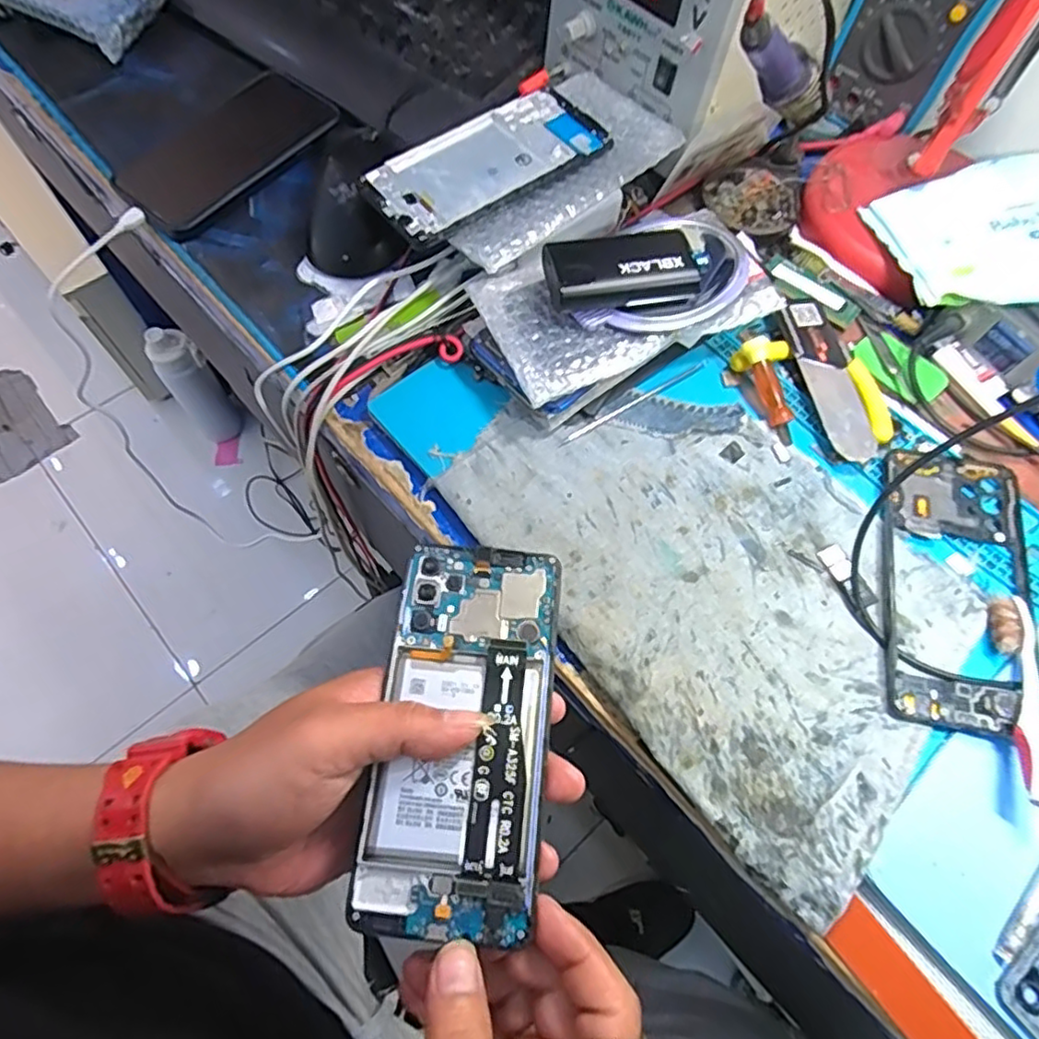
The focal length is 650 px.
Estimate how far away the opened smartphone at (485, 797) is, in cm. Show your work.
Edges: (469, 548), (438, 945)
True size across the line of sight ≈ 16.4 cm
Size in pixels = √((469 − 438)² + (945 − 548)²) = 398 px
Distance from the camera = focal length × true size / size in pixels = 650 × 16.4 / 398 = 26.8 cm
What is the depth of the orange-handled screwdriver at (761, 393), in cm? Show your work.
Edges: (780, 340), (785, 448)
True size across the line of sight ≈ 6.5 cm
Size in pixels = √((785 − 780)² + (448 − 340)²) = 108 px
Distance from the camera = focal length × true size / size in pixels = 650 × 6.5 / 108 = 39.1 cm
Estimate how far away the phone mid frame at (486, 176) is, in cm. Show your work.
Edges: (385, 215), (579, 110)
True size across the line of sight ≈ 13.9 cm
Size in pixels = √((579 − 385)² + (215 − 110)²) = 221 px
Distance from the camera = focal length × true size / size in pixels = 650 × 13.9 / 221 = 40.9 cm
